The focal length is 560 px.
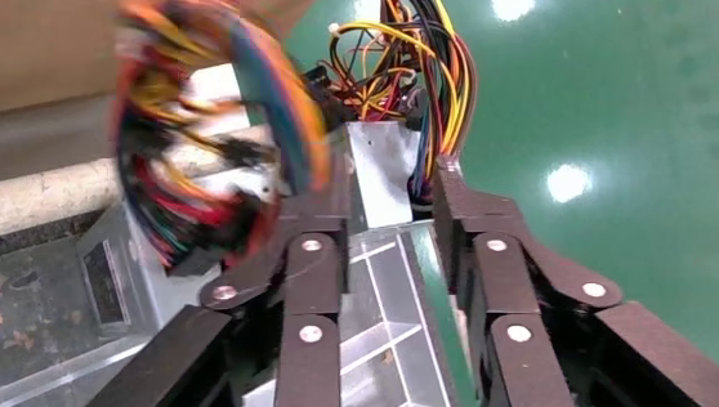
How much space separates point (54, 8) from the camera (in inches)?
9.59

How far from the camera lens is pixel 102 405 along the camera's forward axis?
7.6 cm

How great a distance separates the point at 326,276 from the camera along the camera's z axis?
100 millimetres

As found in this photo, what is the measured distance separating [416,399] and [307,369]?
0.391 meters

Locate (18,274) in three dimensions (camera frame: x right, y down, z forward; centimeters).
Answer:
(-21.6, 4.5, 35.6)

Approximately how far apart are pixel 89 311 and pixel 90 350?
2.6cm

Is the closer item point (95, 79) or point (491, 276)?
point (491, 276)

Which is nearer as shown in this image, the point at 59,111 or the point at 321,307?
the point at 321,307

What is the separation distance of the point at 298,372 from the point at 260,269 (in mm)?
28

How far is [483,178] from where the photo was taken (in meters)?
1.618

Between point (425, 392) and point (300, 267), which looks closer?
point (300, 267)

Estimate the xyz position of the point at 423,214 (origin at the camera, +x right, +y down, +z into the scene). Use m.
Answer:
(0.038, 0.006, 0.338)

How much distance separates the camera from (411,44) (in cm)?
31.7

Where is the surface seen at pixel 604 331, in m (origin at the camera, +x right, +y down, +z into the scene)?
(0.038, 0.020, 0.089)

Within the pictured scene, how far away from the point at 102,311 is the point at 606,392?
0.343 m

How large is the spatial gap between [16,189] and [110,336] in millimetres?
130

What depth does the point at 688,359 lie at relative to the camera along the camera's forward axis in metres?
0.080

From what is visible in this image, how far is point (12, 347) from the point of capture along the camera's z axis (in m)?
0.349

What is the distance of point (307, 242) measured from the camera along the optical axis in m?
0.111

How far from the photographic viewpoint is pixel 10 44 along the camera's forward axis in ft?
0.850

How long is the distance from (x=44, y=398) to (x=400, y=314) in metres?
0.248
